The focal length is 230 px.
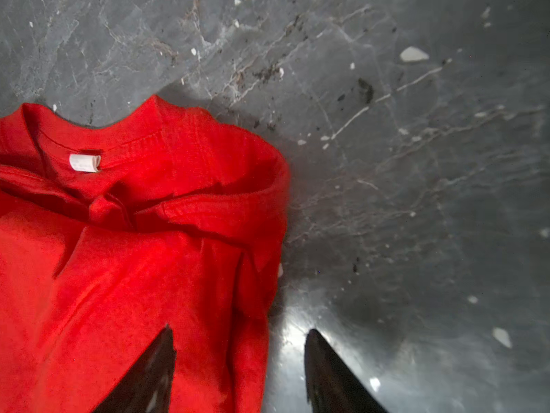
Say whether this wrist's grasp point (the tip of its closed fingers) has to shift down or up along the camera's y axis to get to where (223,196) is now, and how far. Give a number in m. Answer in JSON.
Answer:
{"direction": "up", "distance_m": 0.055}

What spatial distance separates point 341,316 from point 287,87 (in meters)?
0.104

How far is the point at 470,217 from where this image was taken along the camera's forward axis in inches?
3.90

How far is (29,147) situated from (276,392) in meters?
0.233

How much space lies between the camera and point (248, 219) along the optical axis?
0.354ft

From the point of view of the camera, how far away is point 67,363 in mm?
118

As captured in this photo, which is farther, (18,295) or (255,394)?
(18,295)

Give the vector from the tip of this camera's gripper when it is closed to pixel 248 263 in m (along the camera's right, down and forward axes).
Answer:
(0.002, -0.024, 0.019)

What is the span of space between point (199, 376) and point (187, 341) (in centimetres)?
1.4

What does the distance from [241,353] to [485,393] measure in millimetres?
96

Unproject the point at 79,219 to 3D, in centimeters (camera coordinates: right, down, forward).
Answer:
(-13.4, 0.9, 14.0)

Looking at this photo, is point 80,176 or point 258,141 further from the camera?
point 80,176

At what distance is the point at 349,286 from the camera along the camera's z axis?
112mm

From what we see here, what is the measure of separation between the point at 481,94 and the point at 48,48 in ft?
0.882

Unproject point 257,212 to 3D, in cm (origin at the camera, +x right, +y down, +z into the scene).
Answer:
(-0.9, 0.3, 10.7)

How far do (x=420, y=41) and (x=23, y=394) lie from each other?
327 mm

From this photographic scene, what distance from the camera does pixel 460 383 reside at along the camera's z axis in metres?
0.104

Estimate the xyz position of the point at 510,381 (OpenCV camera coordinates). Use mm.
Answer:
(86, 61, 100)

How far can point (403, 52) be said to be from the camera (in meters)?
0.100

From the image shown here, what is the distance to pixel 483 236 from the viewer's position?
0.324 ft

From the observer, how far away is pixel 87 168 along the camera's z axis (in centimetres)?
13.9

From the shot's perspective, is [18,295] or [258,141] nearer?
[258,141]

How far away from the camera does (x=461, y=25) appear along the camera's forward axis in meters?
0.095

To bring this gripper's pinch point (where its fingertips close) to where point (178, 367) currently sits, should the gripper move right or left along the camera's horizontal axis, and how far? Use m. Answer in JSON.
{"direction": "left", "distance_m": 0.028}

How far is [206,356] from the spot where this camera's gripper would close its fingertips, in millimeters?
21
